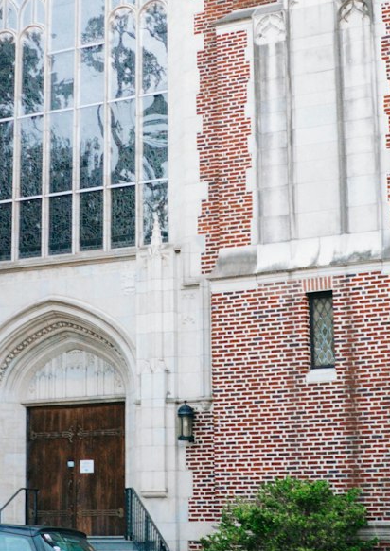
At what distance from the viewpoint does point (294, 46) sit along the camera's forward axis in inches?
788

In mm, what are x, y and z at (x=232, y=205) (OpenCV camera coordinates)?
(574, -1077, 20290)

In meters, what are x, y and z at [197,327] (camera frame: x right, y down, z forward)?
(0.04, 0.81, 20.78)

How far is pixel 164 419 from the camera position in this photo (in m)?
20.6

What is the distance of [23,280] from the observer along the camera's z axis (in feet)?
74.3

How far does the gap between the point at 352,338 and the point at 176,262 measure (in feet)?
11.4

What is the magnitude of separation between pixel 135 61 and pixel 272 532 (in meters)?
8.53

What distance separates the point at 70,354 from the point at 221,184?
14.0 feet

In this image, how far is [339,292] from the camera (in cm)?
1915

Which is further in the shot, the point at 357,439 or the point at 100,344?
the point at 100,344

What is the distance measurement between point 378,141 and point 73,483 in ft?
25.6

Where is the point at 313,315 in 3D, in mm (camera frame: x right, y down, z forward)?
(1746, 580, 19539)

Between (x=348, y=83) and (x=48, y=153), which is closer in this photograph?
(x=348, y=83)

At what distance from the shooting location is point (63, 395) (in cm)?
2260

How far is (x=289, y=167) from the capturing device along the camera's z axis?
19.8 meters

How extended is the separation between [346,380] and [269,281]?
192 centimetres

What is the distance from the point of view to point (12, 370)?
22.9 metres

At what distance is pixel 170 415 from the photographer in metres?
20.6

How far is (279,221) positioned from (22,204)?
567cm

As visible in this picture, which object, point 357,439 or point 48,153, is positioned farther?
point 48,153

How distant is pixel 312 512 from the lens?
18.4 meters
